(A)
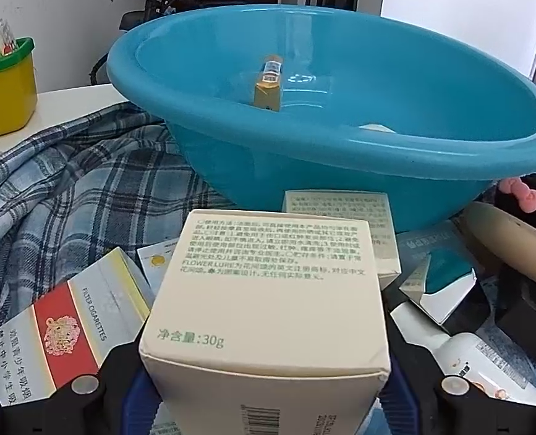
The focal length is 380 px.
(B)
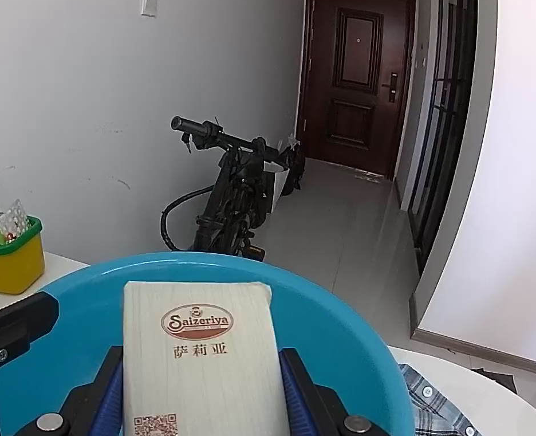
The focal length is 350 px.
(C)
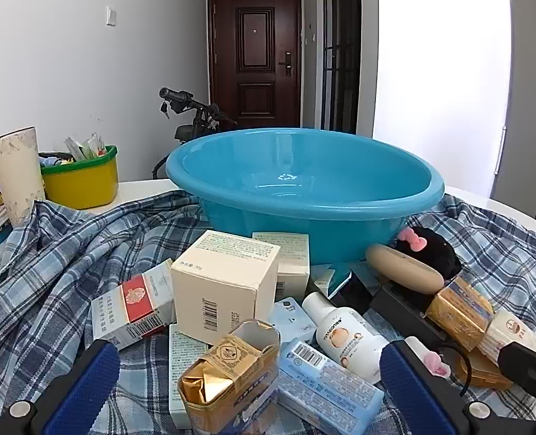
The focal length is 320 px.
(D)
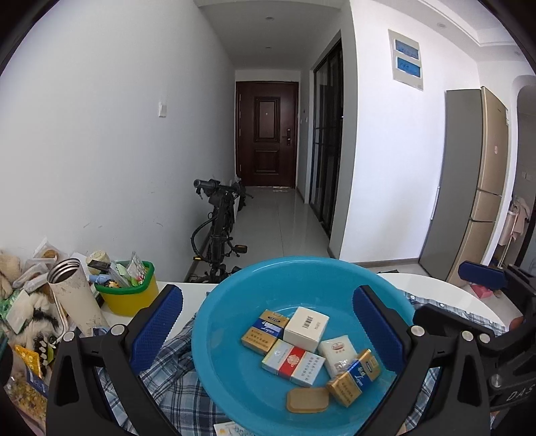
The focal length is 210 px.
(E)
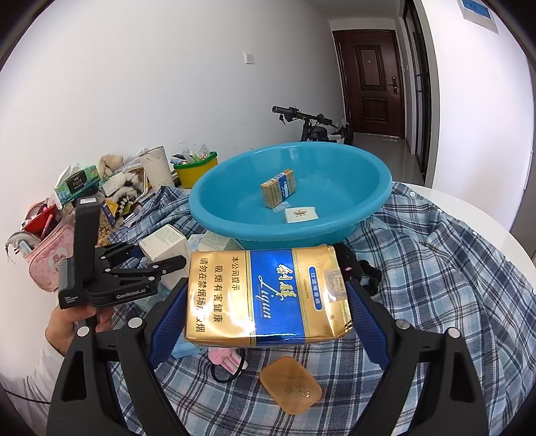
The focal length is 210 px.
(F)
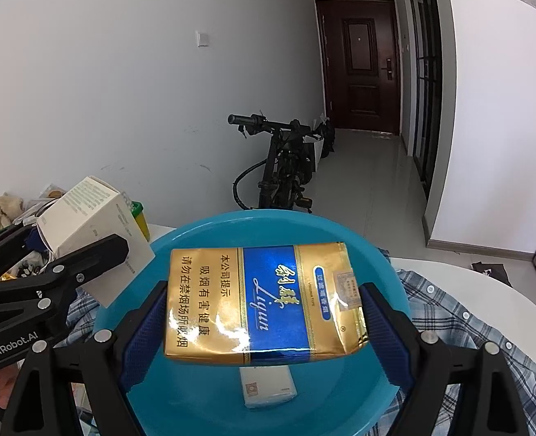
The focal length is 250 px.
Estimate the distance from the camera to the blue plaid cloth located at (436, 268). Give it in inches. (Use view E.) 8.3 inches.
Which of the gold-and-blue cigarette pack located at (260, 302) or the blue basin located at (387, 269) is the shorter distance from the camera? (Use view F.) The gold-and-blue cigarette pack.
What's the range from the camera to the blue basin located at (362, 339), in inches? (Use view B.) 11.5 inches.
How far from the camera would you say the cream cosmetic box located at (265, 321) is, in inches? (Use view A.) 3.5 inches.
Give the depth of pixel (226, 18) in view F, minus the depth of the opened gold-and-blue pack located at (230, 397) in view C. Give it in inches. 40.0 inches.
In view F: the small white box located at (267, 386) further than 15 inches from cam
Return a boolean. False
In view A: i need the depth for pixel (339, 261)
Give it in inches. 4.1 inches.
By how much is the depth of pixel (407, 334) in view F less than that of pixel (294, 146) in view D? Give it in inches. 148.6 inches.
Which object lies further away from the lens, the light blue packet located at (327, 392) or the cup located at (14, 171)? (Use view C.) The cup.
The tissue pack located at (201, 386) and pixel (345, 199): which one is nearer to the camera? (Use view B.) The tissue pack located at (201, 386).
